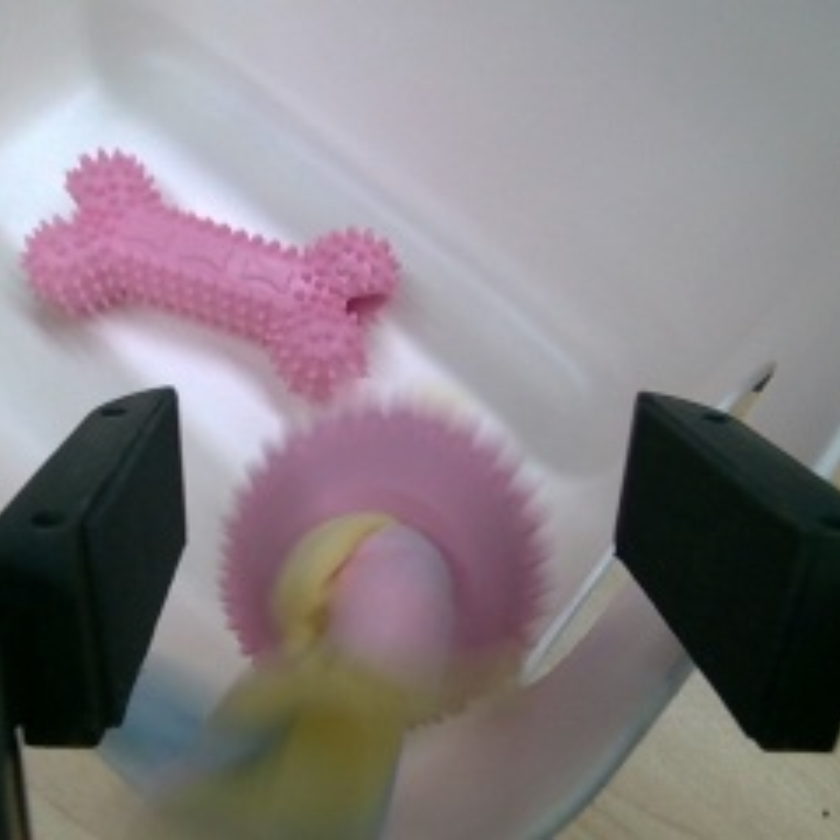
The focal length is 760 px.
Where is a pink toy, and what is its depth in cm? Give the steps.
Position in the image: (134, 250)
Edges: (65, 217), (364, 325)
Apparent size = √((364 - 65)² + (325 - 217)²) = 318 px
Actual size ≈ 10.2 cm
Distance = focal length · actual size / apparent size = 760 · 10.2 / 318 = 24.4 cm
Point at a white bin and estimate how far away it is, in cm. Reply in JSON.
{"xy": [673, 183], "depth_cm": 19.2}
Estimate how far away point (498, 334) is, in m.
0.257
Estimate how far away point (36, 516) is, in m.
0.071
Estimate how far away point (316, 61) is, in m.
0.256
